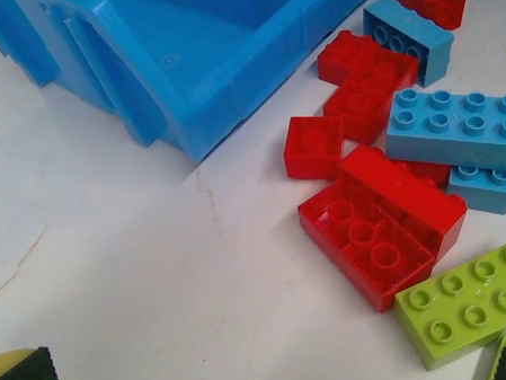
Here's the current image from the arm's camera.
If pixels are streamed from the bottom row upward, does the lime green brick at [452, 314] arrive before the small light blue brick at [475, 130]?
yes
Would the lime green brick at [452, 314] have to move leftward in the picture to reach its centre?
yes
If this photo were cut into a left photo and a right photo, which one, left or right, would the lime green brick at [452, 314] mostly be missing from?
left
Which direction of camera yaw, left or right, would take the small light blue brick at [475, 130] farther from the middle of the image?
left
